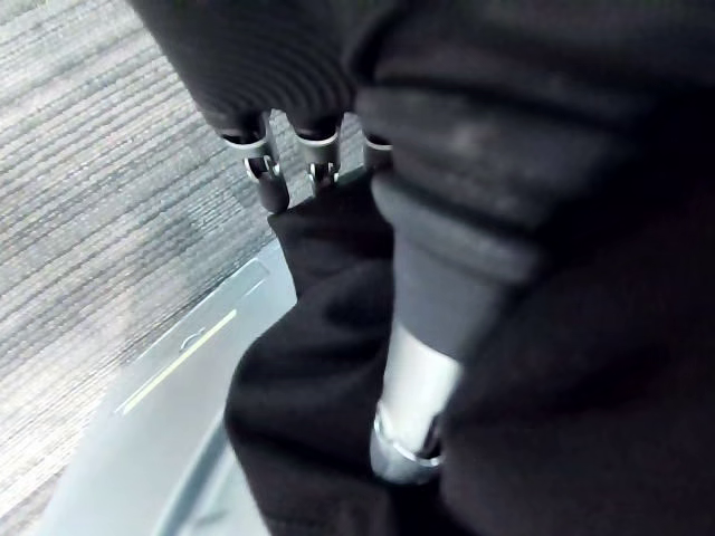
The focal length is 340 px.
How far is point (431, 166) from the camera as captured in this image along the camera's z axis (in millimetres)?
61

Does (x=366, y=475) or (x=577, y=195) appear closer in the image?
(x=577, y=195)

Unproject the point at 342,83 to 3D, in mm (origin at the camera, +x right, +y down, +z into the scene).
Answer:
(-5, -43, 75)

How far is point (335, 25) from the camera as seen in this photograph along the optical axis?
0.206 feet

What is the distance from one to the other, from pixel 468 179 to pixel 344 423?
2.75 inches

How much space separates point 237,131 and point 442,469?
0.105 m

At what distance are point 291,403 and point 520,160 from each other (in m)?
0.084

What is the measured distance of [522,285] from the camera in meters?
0.062

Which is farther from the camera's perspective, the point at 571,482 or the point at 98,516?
the point at 98,516

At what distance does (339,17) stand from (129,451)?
27.3cm

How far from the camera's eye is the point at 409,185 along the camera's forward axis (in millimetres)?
63

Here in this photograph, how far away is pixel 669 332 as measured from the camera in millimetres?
61

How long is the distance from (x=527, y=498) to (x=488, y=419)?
1.6 cm

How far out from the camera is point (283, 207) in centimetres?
14.3

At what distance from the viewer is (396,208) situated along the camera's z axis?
0.211 ft

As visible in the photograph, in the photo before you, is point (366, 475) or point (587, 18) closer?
point (587, 18)

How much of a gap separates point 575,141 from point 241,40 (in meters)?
0.068

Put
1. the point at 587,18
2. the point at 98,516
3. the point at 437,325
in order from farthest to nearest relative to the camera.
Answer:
the point at 98,516
the point at 437,325
the point at 587,18

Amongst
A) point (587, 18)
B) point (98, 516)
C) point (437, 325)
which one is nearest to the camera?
point (587, 18)

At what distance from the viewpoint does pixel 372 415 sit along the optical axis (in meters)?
0.088

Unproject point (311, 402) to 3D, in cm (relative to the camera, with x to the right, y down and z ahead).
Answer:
(-1.6, 3.6, 9.7)

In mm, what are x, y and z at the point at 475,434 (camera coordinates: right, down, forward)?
(23, 33, 69)

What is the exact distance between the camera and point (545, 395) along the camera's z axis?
0.213 feet
